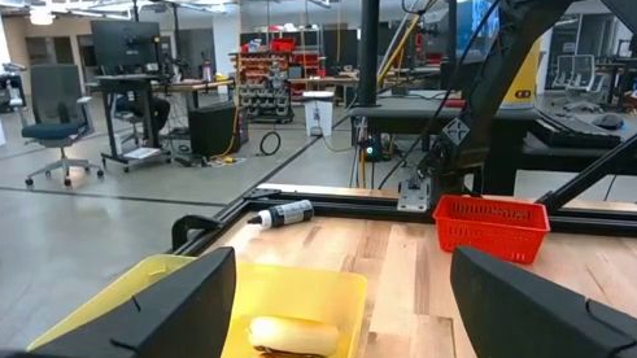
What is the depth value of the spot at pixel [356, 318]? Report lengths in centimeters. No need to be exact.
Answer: Looks like 43 cm.
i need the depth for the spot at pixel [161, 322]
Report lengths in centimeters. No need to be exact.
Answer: Looks like 6 cm.
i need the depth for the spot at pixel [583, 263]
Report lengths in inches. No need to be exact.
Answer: Around 23 in.
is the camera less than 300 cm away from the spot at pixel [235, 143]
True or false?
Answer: False
